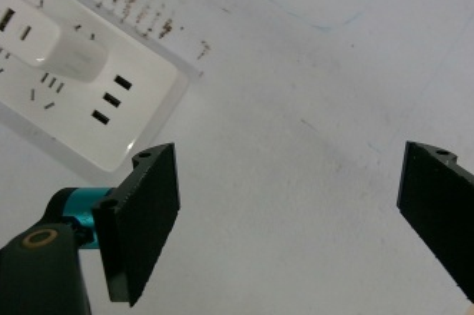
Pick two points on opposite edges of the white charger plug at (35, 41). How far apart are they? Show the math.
Real span ≈ 3.1 cm
Edges: (24, 62), (50, 17)
Apparent span = sqrt((50 - 24)^2 + (62 - 17)^2) = 52 px
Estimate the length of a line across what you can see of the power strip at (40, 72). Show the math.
Real span ≈ 8.3 cm
Edges: (16, 110), (85, 7)
Apparent span = sqrt((85 - 16)^2 + (110 - 7)^2) = 124 px
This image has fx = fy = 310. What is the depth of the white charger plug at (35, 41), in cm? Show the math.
Distance from the camera = focal length * real span / apparent span = 310 * 3.1 / 52 = 18.5 cm
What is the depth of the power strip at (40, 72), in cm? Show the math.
Distance from the camera = focal length * real span / apparent span = 310 * 8.3 / 124 = 20.8 cm
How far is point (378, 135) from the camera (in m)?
0.231
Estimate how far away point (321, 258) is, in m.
0.232
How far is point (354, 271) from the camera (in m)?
0.232
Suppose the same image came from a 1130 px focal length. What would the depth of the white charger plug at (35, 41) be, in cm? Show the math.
Distance from the camera = focal length * real span / apparent span = 1130 * 3.1 / 52 = 67.4 cm
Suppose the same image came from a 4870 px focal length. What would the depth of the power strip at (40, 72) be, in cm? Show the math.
Distance from the camera = focal length * real span / apparent span = 4870 * 8.3 / 124 = 326.0 cm
